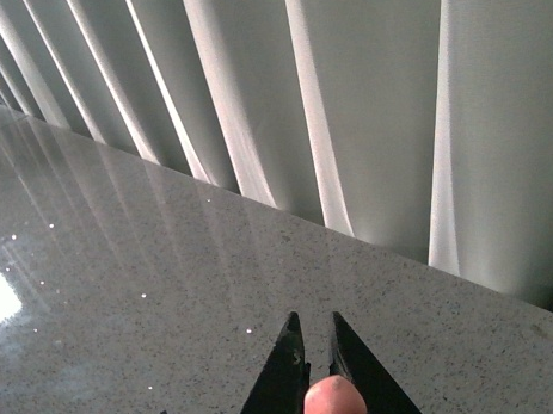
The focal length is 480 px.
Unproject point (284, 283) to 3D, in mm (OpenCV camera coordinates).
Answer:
(9, 85, 524)

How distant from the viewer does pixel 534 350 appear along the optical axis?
39.5 centimetres

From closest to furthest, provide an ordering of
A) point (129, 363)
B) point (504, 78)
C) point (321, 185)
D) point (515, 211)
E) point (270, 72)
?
point (504, 78) < point (515, 211) < point (129, 363) < point (270, 72) < point (321, 185)

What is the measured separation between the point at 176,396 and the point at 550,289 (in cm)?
35.9

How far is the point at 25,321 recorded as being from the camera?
0.547 metres

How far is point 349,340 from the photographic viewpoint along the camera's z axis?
85 millimetres

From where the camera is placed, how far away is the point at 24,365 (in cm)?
48.8

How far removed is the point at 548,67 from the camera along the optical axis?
32.9cm

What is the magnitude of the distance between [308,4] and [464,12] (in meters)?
0.130

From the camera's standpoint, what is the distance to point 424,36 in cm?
37.5

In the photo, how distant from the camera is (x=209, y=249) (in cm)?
59.5

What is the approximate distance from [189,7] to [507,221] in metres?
0.361

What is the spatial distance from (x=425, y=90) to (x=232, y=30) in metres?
0.197

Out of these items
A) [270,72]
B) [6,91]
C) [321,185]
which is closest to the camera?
[270,72]

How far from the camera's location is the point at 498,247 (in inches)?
17.21

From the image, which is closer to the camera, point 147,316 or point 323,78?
point 323,78

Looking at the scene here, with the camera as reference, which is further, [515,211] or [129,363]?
[129,363]

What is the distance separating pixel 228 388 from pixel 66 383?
0.559 ft

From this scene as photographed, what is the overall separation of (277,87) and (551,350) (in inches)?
13.82

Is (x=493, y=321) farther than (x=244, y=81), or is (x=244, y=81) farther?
(x=244, y=81)

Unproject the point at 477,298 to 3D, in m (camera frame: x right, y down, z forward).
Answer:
(0.190, 0.088, 0.454)

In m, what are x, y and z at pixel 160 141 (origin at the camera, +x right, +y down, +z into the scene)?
(-0.190, -0.107, 0.776)

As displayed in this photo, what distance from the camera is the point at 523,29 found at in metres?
0.310
